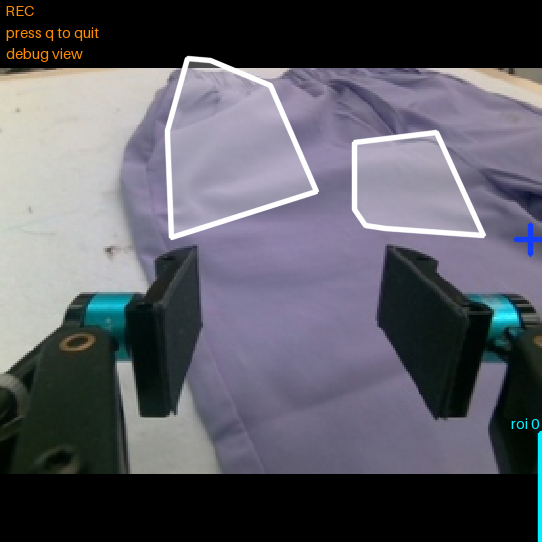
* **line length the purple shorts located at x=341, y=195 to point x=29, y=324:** 18.1 cm.
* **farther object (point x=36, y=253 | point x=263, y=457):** Point x=36, y=253.
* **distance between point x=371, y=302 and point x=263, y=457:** 8.6 cm.
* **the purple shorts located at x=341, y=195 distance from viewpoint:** 23.3 cm.
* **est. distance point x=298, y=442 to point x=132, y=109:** 27.7 cm.
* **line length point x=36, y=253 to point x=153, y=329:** 13.3 cm.
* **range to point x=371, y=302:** 17.4 cm.
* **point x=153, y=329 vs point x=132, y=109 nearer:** Point x=153, y=329.
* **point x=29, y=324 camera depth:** 14.5 cm.
